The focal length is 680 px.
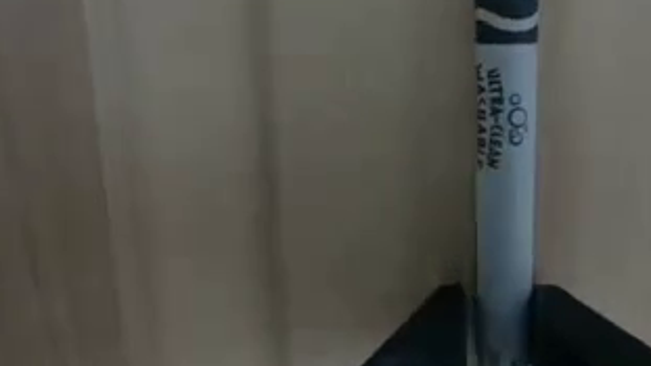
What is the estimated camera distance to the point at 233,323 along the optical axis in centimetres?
9.8

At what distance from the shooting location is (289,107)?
8.8cm

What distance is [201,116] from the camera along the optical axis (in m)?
0.091

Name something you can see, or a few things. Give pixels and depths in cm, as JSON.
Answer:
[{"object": "white crayon", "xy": [505, 134], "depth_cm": 8.1}]

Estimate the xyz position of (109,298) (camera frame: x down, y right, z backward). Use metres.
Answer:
(0.016, -0.028, -0.097)

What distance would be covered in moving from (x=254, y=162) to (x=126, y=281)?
24mm

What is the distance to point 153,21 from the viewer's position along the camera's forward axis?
88mm

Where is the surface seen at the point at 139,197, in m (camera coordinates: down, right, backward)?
(0.002, -0.024, -0.093)

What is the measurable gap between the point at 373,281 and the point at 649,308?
0.043 meters

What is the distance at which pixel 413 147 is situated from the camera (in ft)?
0.289

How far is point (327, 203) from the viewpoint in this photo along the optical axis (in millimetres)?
93

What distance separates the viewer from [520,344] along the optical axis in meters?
0.089

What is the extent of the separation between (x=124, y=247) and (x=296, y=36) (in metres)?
0.036

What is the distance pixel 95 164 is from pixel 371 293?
1.57 inches

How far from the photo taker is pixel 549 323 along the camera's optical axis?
0.284 feet
